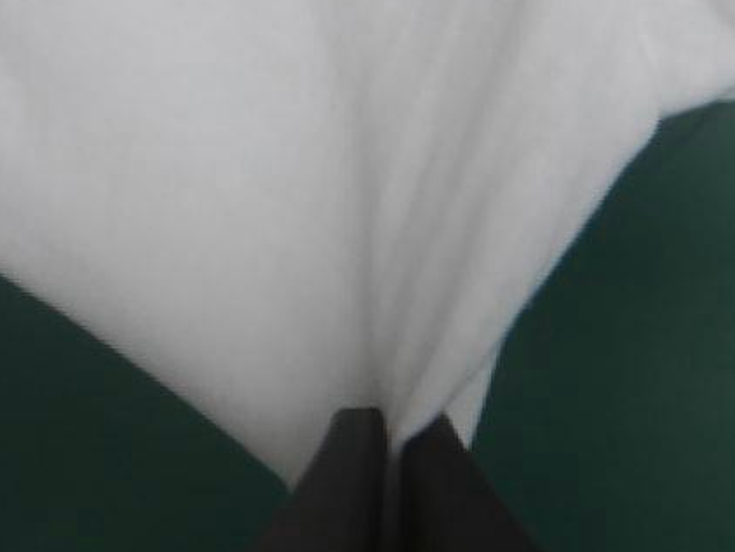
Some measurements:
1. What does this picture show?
A dark gripper is pinching a piece of pale, whitish fabric against a dark green background.
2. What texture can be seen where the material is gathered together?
Soft folds and creases fan out from the gathered point.
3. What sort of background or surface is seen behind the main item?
It is a plain, dark green surface.
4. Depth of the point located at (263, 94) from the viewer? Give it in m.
0.179 m
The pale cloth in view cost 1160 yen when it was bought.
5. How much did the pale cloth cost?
1160 yen
